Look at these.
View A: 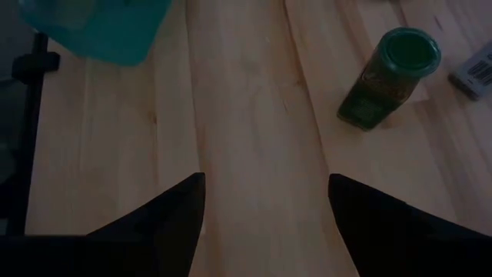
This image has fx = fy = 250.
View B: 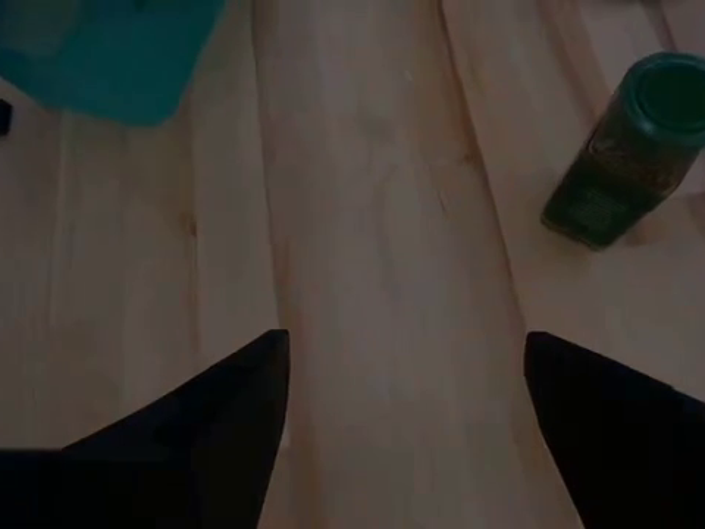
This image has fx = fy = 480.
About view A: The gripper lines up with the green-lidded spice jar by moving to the right.
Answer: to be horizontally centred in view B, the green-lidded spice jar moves left.
